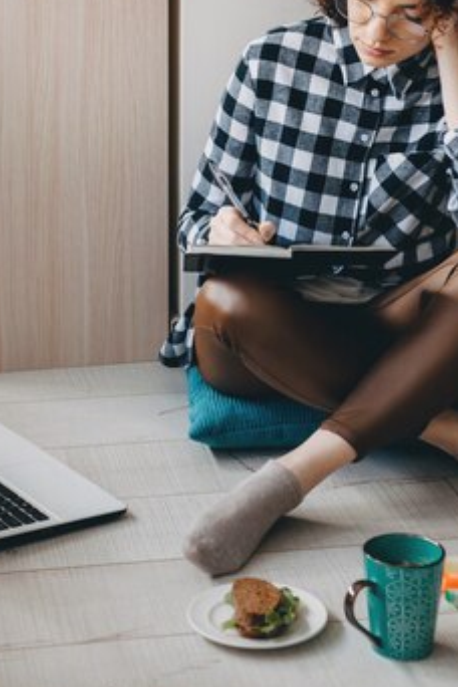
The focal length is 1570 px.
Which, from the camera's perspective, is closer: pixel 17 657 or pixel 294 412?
pixel 17 657

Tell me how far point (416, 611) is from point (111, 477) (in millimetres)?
730

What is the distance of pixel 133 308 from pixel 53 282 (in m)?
0.17

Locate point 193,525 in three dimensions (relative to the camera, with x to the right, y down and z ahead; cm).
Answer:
(-5, 27, 233)

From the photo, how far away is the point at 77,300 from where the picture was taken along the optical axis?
3.10 m

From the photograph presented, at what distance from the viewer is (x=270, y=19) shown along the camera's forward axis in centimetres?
297

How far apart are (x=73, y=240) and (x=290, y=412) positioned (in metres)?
0.63

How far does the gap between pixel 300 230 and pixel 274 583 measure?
2.27 ft

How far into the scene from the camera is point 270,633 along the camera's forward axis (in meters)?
2.10

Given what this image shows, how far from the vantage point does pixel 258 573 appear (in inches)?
91.1

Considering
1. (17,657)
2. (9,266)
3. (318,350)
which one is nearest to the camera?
(17,657)

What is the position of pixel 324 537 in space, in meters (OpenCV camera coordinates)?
(0.15, 0.30, 2.43)

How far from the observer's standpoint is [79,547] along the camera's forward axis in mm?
2377

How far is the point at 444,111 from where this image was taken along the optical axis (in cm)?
257

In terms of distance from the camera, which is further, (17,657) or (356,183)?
(356,183)

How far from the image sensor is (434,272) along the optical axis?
2616 mm

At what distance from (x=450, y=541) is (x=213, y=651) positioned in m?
0.50

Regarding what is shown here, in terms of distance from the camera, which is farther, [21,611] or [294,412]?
[294,412]

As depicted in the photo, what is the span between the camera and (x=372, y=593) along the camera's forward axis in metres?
2.06

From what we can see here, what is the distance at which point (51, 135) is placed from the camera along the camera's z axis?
2.98 m

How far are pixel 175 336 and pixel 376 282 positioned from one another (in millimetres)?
376

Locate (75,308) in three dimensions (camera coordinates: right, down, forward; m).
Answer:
(-0.30, -0.07, 3.10)

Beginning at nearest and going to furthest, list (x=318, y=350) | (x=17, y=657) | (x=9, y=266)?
(x=17, y=657) < (x=318, y=350) < (x=9, y=266)
